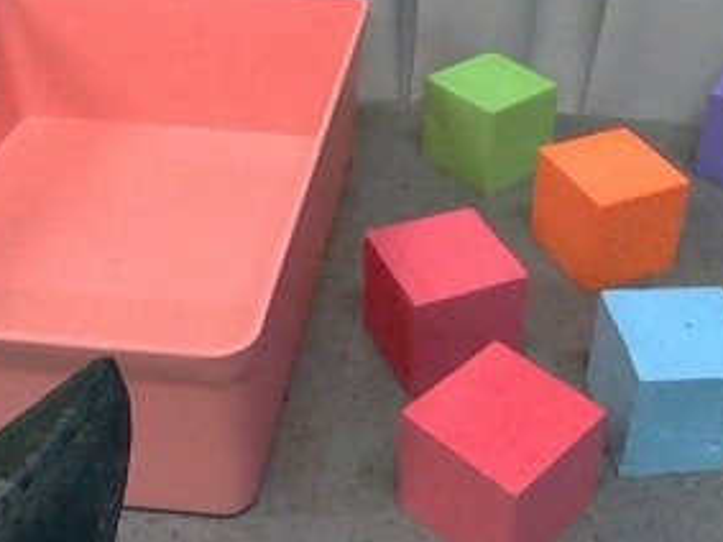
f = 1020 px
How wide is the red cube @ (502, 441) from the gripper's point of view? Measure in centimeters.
8.4 centimeters
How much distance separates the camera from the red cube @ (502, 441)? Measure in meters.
0.395 meters
